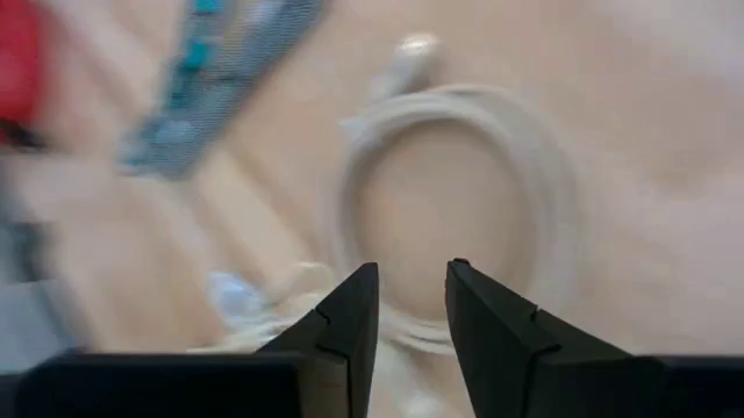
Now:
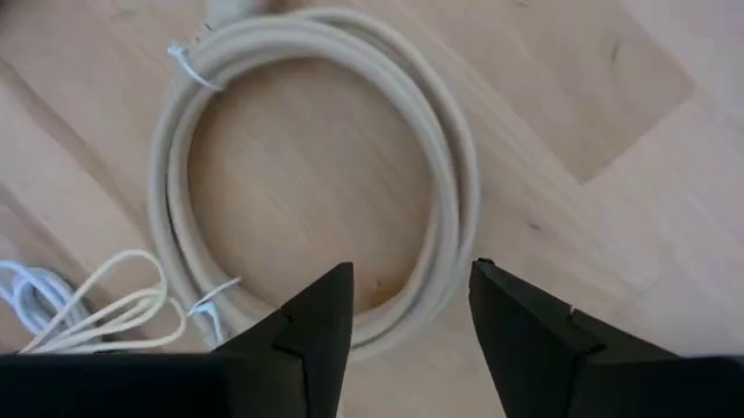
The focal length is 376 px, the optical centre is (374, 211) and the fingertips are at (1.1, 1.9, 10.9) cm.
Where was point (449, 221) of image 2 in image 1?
[546, 241]
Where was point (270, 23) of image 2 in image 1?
[414, 98]
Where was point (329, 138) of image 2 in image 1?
[455, 178]
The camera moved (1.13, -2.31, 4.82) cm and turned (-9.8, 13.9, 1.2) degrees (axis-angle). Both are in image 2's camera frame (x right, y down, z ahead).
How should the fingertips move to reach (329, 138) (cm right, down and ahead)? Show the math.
Same point in image 1: (455, 178)
Lens distortion: small
With the camera's turn undone = (455, 178) rotated by (9.8, -13.9, -1.2) degrees = (362, 112)
Shift in x = 362 - 329 = 33 px
Pixels from centre = 362 - 374 = -12 px
Depth = (focal length × move right - pixels from centre × move ahead) / shift = (376 × 1.13 - (-12) × 4.82) / 33 = (424.88 - (-57.84)) / 33 = 482.72 / 33 = 14.6 cm
Right of the camera = (x - centre x) × depth / focal length = (329 - 374) × 14.6 / 376 = -1.7 cm
Down from the camera = (y - centre y) × depth / focal length = (138 - 211) × 14.6 / 376 = -2.8 cm
Offset = (right, down, depth) - fingertips = (-1.7, -2.8, 14.6) - (1.1, 1.9, 10.9) = (-2.8, -4.7, 3.7) cm
Between the fingers? no
